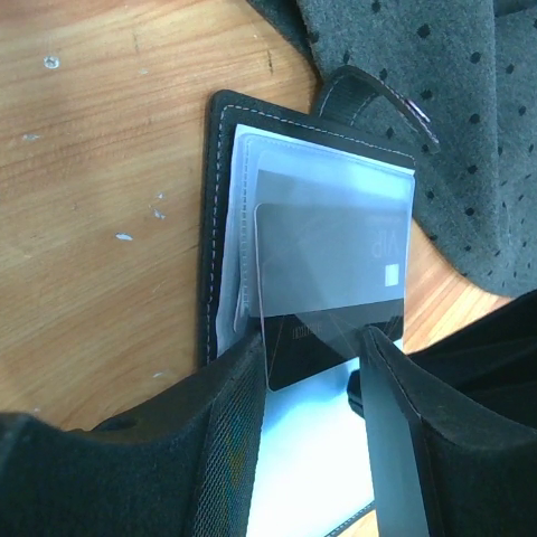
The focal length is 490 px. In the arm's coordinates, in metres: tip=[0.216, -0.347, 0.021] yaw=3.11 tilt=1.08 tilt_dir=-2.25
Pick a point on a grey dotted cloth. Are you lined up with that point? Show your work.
Grey dotted cloth: at (525, 73)
Where the gripper would land if lowered vertically: (309, 333)
Gap right in the image ≈ 0.128 m
Gap up in the image ≈ 0.106 m
Image right, in the arm's axes = (cos(yaw), sin(yaw)) = (cos(3.11), sin(3.11)) = (-1.000, 0.032)
Image up, in the arm's axes = (-sin(yaw), cos(yaw)) = (-0.032, -1.000)
Move = gap right × image right + gap up × image up = 0.128 × (-1.000, 0.032) + 0.106 × (-0.032, -1.000) = (-0.131, -0.102) m
New position = tip + move = (0.216, -0.347) + (-0.131, -0.102) = (0.085, -0.449) m
Length of the move = √((-0.131)² + (-0.102)²) = 0.166 m
Lined up (within 0.02 m)? 0.166 ≥ 0.02, so no
